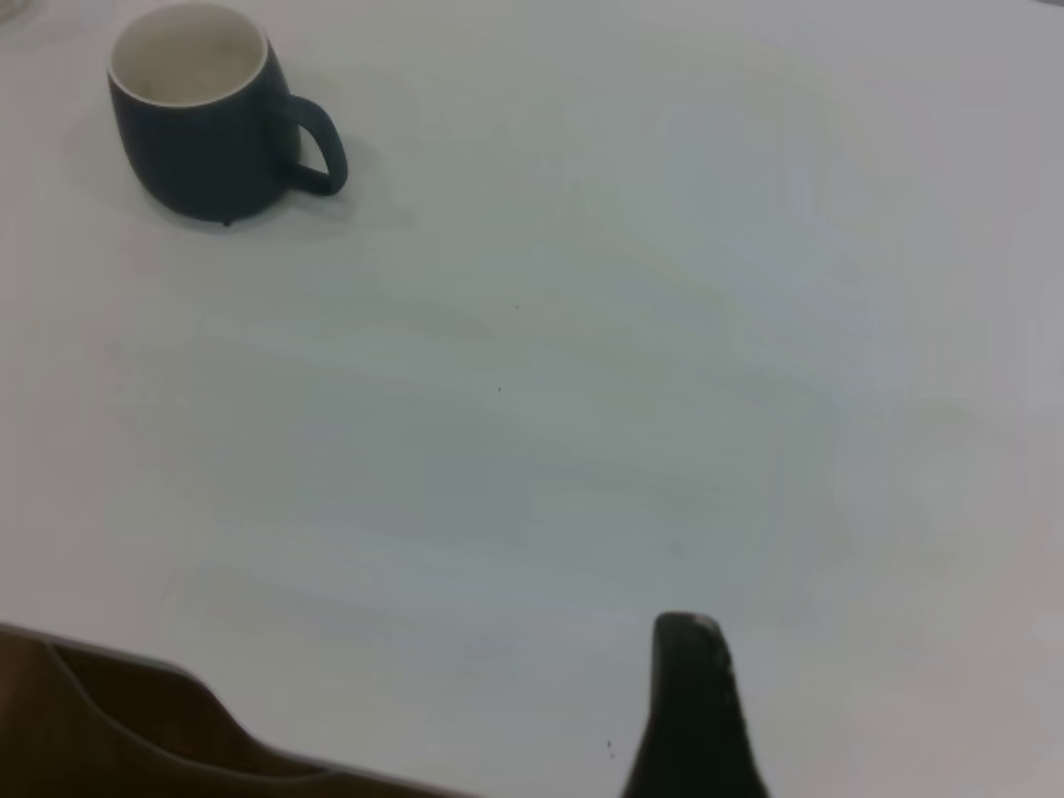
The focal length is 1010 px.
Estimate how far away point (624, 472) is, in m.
0.509
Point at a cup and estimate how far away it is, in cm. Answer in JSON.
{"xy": [200, 150], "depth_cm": 52.1}
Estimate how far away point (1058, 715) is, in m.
0.454
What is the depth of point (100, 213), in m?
0.581
